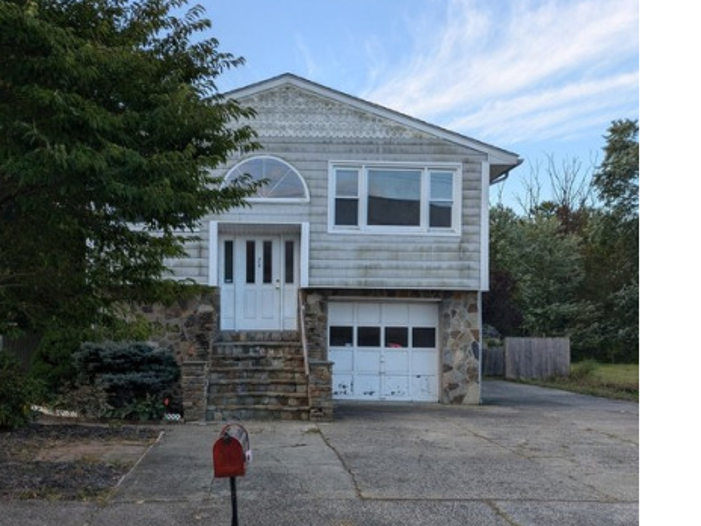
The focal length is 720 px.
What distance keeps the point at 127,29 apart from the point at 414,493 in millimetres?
4733

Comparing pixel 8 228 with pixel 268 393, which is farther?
pixel 268 393

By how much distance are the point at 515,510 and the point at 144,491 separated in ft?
9.71

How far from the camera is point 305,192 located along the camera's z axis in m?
13.2

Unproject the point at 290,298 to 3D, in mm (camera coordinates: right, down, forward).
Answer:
(-1111, 662, 13400)

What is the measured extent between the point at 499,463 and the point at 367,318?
20.9 feet

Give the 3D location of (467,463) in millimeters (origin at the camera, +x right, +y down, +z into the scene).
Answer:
(1199, 2059, 7482)

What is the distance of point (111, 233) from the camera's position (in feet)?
21.1

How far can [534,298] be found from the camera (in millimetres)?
26896

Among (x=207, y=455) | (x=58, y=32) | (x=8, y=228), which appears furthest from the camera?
(x=207, y=455)

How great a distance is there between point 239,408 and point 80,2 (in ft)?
21.4

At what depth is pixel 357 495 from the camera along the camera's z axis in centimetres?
586

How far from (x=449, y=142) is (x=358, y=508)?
929 cm

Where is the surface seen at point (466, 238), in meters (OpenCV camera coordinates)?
(2.11, -0.45, 13.60)

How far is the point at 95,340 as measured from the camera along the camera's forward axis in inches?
405

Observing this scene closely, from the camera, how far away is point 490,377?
73.5 ft

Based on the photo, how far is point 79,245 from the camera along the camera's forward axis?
257 inches

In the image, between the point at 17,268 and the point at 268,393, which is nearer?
the point at 17,268

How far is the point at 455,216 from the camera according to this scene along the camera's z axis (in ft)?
44.6

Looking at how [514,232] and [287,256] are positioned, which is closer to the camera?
[287,256]

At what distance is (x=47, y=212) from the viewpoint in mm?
5741

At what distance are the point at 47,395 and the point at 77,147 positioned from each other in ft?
20.8

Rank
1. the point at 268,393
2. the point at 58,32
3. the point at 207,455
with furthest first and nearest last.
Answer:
the point at 268,393
the point at 207,455
the point at 58,32
